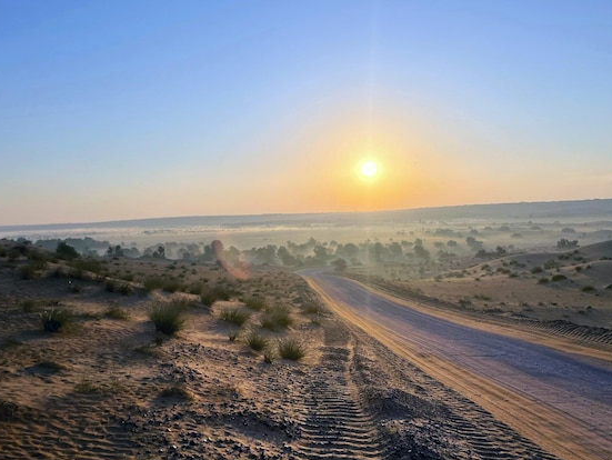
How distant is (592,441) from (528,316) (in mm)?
20971

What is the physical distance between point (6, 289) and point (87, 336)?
6.11 meters

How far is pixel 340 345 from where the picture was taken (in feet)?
59.7

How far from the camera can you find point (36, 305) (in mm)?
15653

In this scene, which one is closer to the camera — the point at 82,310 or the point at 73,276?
the point at 82,310

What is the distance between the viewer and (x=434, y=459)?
7.59 metres

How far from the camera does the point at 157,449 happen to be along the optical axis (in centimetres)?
720

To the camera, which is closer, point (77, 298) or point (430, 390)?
point (430, 390)

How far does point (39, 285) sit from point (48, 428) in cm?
1313

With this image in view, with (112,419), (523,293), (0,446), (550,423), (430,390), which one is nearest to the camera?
(0,446)

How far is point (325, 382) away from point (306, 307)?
15.9 meters

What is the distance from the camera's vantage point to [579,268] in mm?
46598

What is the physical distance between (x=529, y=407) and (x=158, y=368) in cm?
800

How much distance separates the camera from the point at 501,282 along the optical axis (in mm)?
47179

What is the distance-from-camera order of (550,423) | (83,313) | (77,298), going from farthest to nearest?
(77,298), (83,313), (550,423)

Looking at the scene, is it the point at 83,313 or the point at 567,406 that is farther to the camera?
the point at 83,313

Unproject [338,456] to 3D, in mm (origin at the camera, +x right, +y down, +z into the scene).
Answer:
(488, 3415, 7720)

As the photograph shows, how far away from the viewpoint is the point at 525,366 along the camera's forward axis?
48.2ft

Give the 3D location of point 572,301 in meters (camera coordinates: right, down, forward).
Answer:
(17.86, 4.81, 33.87)

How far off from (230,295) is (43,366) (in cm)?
1790

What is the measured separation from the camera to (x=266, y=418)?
8988 mm

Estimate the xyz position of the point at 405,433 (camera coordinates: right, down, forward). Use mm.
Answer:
(1662, 3388, 8468)

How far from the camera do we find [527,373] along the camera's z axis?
44.9 ft
